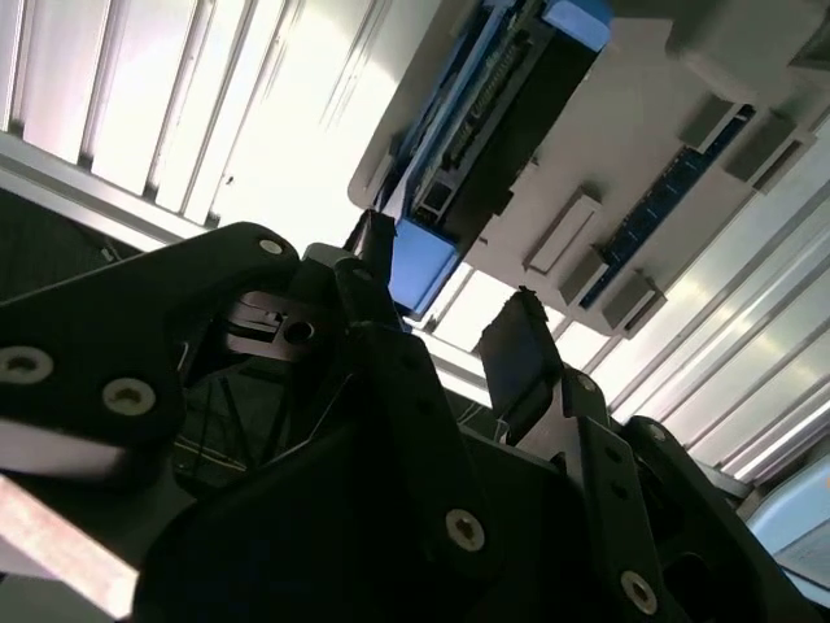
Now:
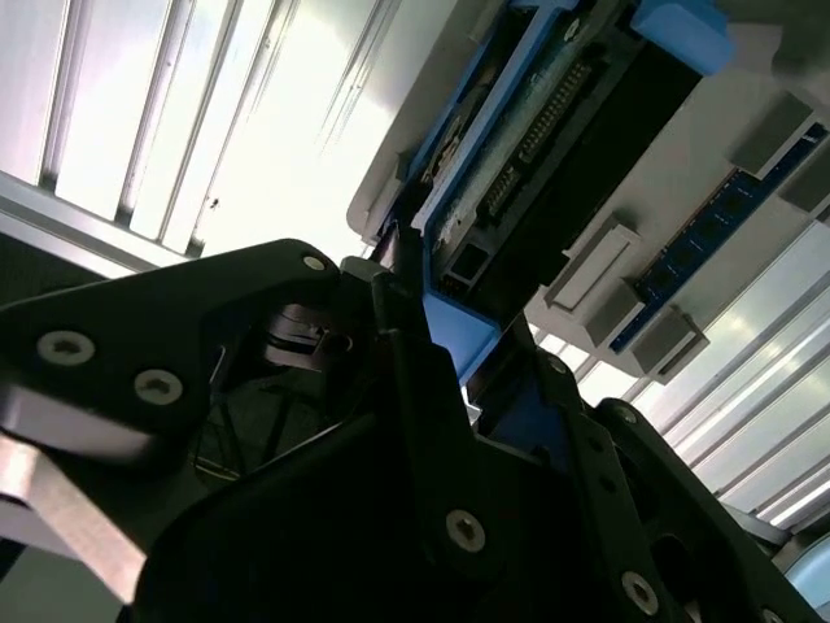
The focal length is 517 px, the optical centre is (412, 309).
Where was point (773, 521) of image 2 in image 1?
[737, 474]
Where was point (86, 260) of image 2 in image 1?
[117, 231]
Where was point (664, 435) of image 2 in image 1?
[634, 392]
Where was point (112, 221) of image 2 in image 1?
[140, 196]
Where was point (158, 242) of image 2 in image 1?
[180, 214]
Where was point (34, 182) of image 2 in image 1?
[74, 161]
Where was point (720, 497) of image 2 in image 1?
[688, 451]
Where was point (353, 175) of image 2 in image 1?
[352, 154]
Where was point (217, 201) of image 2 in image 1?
[232, 178]
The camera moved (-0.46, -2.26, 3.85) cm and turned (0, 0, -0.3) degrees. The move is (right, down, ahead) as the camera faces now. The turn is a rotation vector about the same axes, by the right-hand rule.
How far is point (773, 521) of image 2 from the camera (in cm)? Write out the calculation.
Match in image 1: (737, 474)
Lens distortion: small
With the camera's turn undone = (737, 474) rotated by (0, 0, 0.3) degrees = (736, 476)
Parallax in y = 476 - 521 = -45 px
Pixels from centre = 476 - 309 = 167 px
Depth = (focal length * move down - pixels from centre * move ahead) / parallax = (517 * (-2.26) - 167 * 3.85) / (-45) = (-1168.42 - 642.95) / (-45) = -1811.37 / (-45) = 40.3 cm
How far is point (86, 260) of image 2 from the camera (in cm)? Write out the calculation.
Match in image 1: (117, 231)
Lens distortion: small
With the camera's turn undone = (117, 231) rotated by (0, 0, 0.3) degrees = (117, 229)
Parallax in x = 117 - 86 = 31 px
Pixels from centre = 117 - 412 = -295 px
Depth = (focal length * move right - pixels from centre * move ahead) / parallax = (517 * (-0.46) - (-295) * 3.85) / 31 = (-237.82 - (-1135.75)) / 31 = 897.93 / 31 = 29.0 cm
